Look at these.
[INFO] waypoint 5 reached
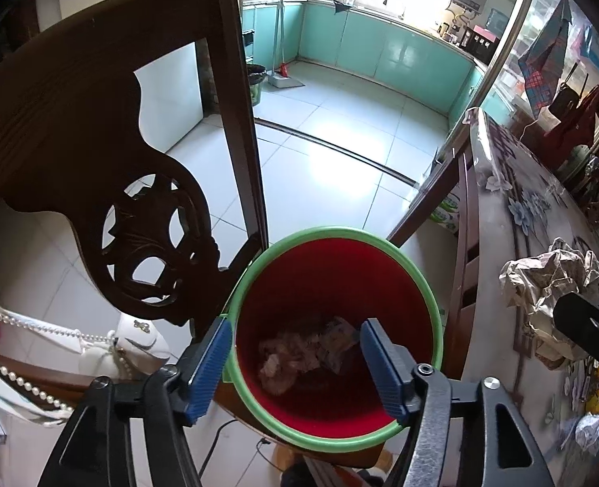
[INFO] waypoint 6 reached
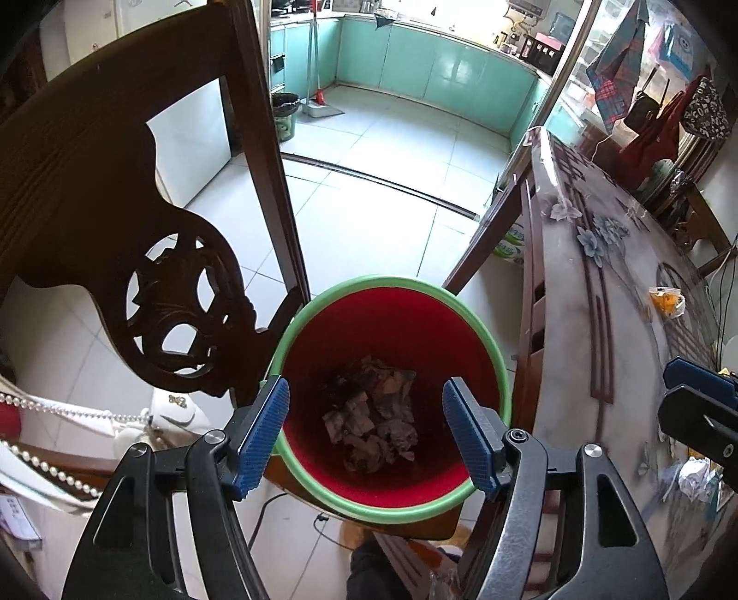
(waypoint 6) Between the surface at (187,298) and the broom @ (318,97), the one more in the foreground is the surface at (187,298).
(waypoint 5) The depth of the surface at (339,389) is 368mm.
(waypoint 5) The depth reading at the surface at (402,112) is 1800mm.
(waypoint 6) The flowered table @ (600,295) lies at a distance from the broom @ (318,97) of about 2131mm.
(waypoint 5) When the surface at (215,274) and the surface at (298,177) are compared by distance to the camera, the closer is the surface at (215,274).
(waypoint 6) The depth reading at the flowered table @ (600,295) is 243mm.
